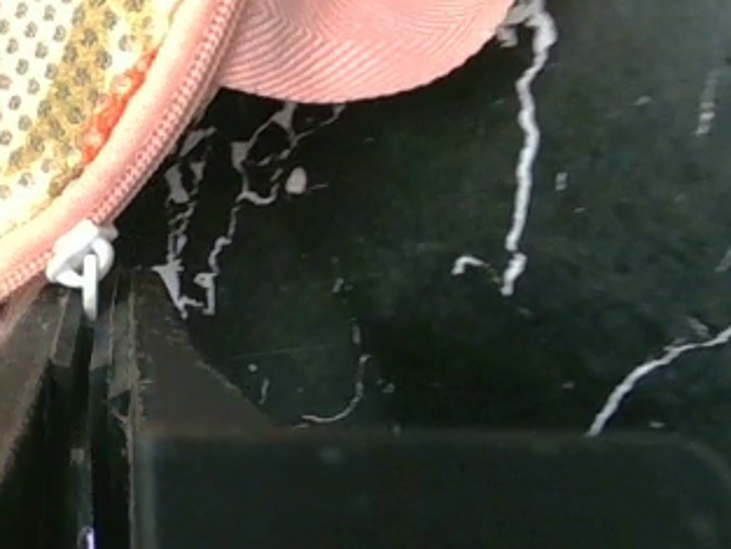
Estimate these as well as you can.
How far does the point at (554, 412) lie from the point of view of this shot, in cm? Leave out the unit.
17.1
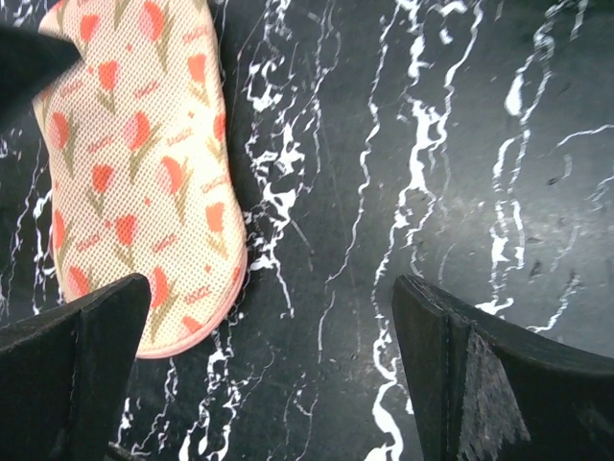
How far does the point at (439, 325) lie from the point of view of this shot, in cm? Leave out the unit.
10.7
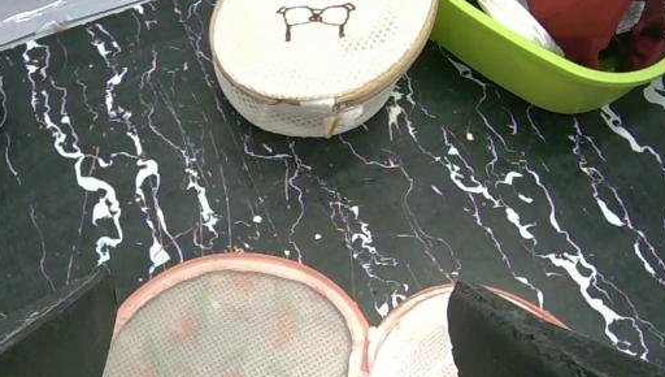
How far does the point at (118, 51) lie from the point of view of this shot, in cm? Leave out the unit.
50.3
